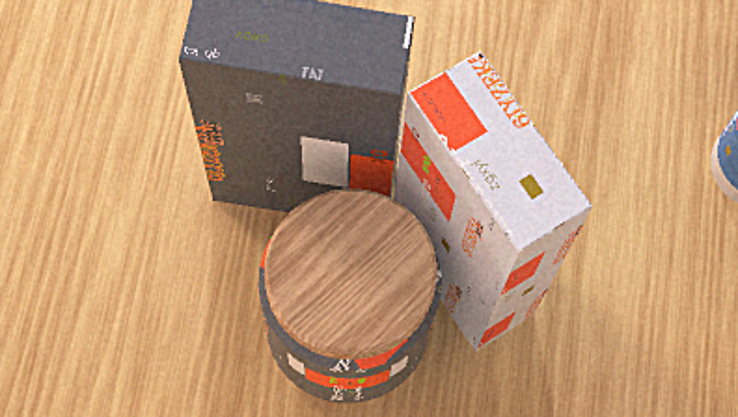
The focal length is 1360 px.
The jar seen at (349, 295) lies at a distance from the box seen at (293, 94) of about 98 mm.
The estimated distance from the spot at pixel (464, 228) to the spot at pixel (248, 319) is 167 mm.
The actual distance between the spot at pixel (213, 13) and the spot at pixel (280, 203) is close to 172 mm.
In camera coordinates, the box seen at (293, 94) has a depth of 597 mm.
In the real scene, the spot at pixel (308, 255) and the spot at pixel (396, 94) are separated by 98 mm, point to point.
